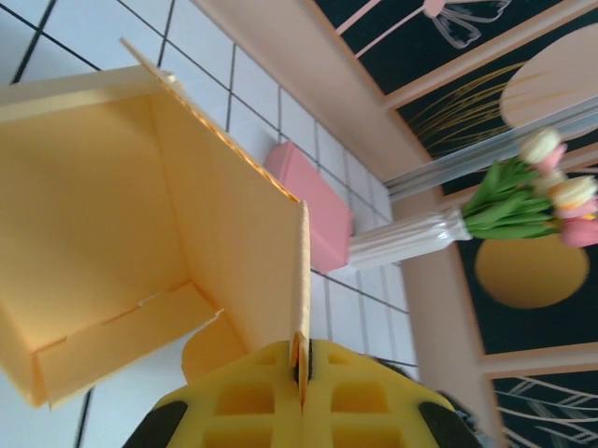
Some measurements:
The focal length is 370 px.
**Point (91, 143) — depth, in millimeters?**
188mm

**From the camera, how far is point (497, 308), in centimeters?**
69.7cm

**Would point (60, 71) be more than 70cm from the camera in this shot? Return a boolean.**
false

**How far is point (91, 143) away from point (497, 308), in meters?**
0.732m

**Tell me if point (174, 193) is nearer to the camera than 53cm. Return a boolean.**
true

